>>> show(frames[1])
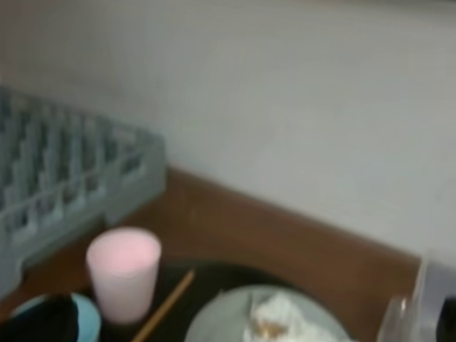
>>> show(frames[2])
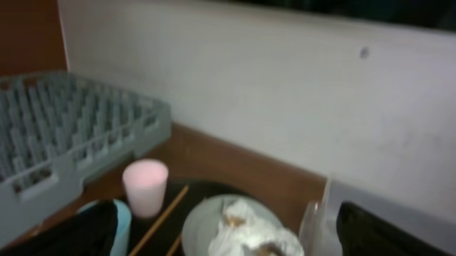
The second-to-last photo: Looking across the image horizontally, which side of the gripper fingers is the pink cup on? left
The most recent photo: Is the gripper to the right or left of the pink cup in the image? right
